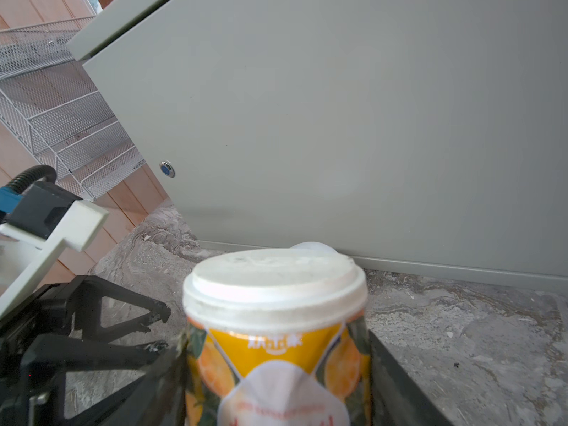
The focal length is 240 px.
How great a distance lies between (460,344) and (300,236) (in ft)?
0.65

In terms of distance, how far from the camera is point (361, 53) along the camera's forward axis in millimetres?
181

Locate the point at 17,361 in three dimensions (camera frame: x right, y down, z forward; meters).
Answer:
(-0.161, 0.085, 0.137)

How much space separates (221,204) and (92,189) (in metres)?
0.37

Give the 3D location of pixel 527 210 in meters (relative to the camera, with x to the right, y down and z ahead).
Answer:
(0.203, -0.002, 0.208)

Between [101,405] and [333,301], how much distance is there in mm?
175

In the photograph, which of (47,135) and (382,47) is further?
(47,135)

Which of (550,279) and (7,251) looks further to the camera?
(550,279)

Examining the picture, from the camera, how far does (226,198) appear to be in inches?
13.97

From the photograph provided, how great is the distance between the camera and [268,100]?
232 mm

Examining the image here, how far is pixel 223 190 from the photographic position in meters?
0.34

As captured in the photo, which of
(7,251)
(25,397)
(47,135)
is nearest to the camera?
(25,397)

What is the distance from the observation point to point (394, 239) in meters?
0.28

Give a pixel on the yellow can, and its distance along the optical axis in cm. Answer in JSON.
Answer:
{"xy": [273, 324], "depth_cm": 5.9}

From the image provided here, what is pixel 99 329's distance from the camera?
0.23m

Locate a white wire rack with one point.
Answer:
(60, 110)

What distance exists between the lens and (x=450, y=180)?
216mm

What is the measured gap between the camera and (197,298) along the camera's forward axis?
2.58 inches

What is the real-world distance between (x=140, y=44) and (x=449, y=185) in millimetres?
336
